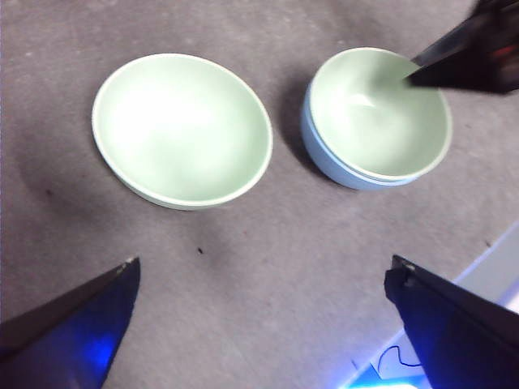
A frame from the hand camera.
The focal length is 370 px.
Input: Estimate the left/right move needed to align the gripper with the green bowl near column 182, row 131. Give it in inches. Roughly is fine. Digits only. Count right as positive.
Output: -3
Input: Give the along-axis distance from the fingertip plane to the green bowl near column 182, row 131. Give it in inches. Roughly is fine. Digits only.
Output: 9
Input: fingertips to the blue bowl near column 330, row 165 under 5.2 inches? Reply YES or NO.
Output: NO
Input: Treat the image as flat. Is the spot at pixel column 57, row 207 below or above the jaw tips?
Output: above
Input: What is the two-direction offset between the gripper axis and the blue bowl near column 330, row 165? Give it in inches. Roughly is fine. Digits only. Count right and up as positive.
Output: 2, -1
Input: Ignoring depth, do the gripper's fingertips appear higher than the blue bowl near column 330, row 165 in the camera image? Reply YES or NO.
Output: NO
